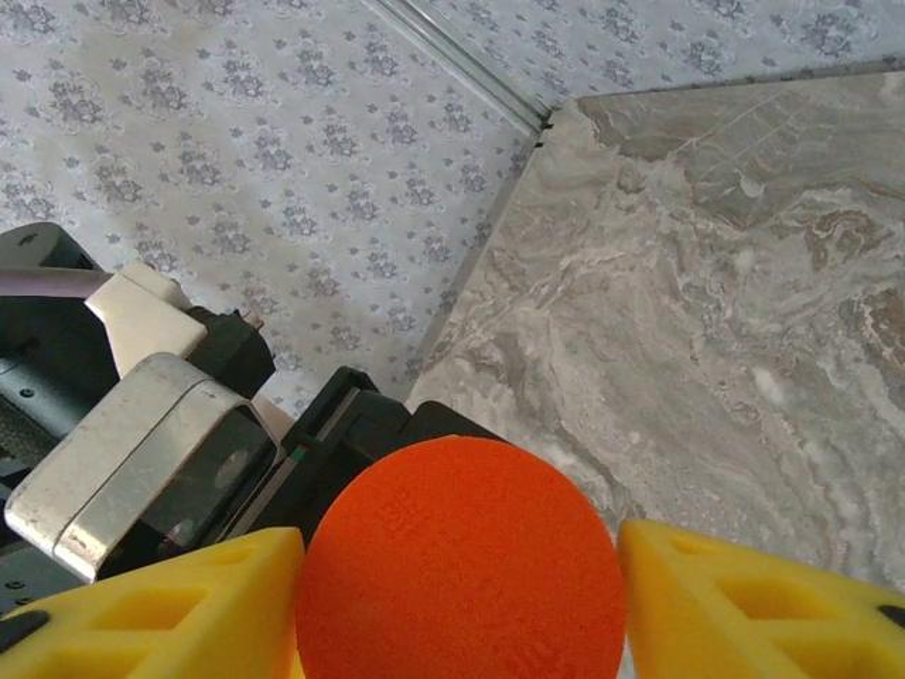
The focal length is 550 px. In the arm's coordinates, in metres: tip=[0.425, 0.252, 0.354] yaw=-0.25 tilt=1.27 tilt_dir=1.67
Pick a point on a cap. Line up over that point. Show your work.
Cap: at (460, 543)
Going straight down, the gripper lands at: (460, 549)
Offset right in the image ~ 0.008 m
Offset up in the image ~ -0.002 m
Image right, in the arm's axes = (cos(yaw), sin(yaw)) = (cos(-0.25), sin(-0.25)) = (0.969, -0.247)
Image up, in the arm's axes = (-sin(yaw), cos(yaw)) = (0.247, 0.969)
Move = offset right * image right + offset up * image up = 0.008 * (0.969, -0.247) + (-0.002) * (0.247, 0.969) = (0.007, -0.004) m
New position = tip + move = (0.425, 0.252) + (0.007, -0.004) = (0.432, 0.248) m
Length of the move = sqrt(0.007**2 + (-0.004)**2) = 0.008 m
Already lined up (within 0.02 m)? 0.008 < 0.02, so yes
